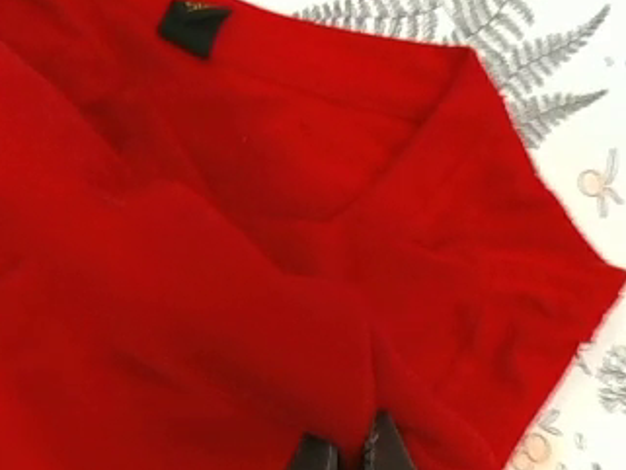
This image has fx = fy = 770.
[INFO] the small dark tag at (190, 24) - width: 1.6 centimeters
[INFO] distance the red cloth at (84, 371) to the small dark tag at (190, 24): 10.7 centimeters
